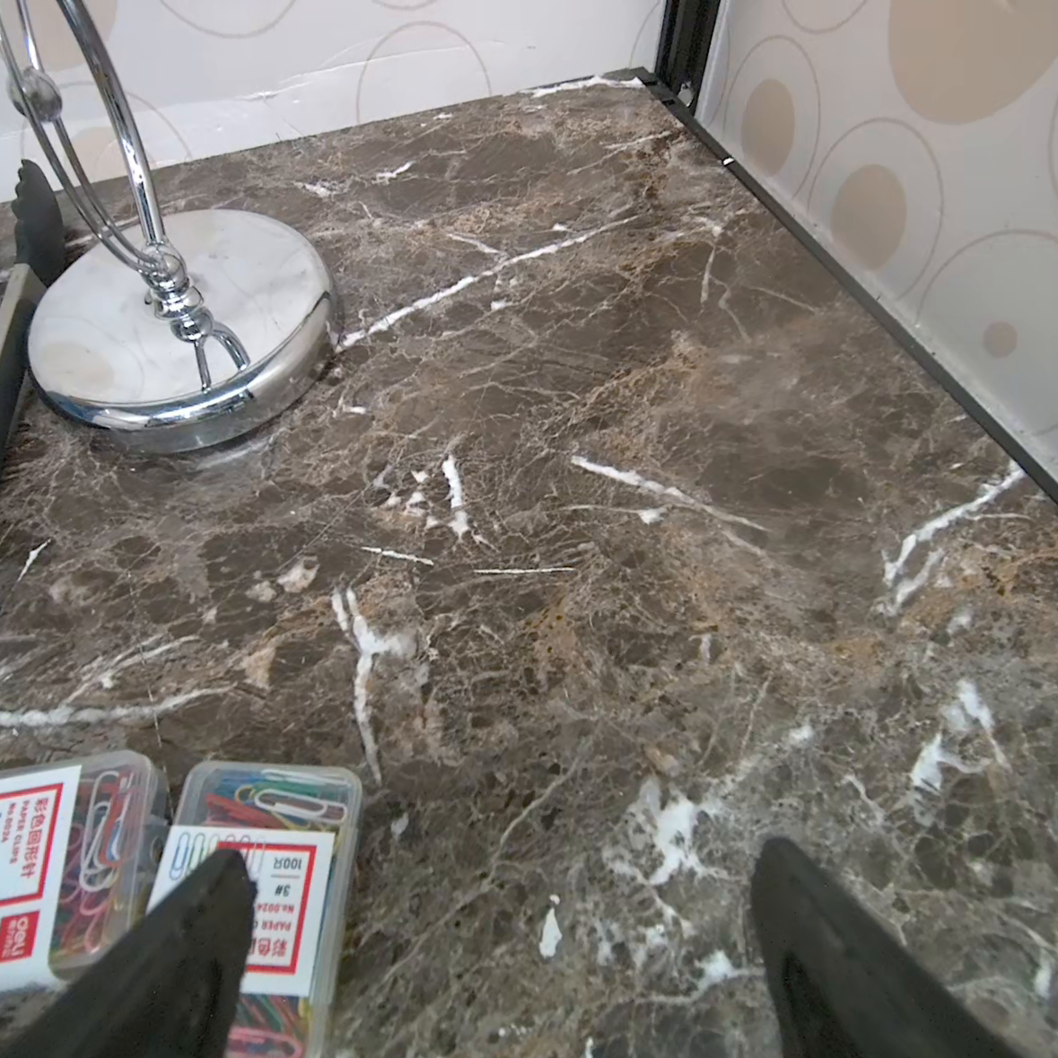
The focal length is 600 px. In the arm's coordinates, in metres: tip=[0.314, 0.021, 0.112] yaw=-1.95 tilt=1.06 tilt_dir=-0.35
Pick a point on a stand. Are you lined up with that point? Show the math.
Stand: pixel (184, 318)
Going straight down, the gripper lands at: (518, 922)
Error right in the picture: about -0.156 m
Error up in the picture: about 0.223 m
Picture right, in the arm's axes = (cos(yaw), sin(yaw)) = (cos(-1.95), sin(-1.95)) = (-0.370, -0.929)
Picture up, in the arm's axes = (-sin(yaw), cos(yaw)) = (0.929, -0.370)
Move = error right * picture right + error up * picture up = -0.156 * (-0.370, -0.929) + 0.223 * (0.929, -0.370) = (0.265, 0.062) m
Goal = tip + move = (0.314, 0.021) + (0.265, 0.062) = (0.579, 0.083) m
Length of the move = sqrt(0.265^2 + 0.062^2) = 0.272 m
Lined up (within 0.02 m)? 0.272 >= 0.02, so no
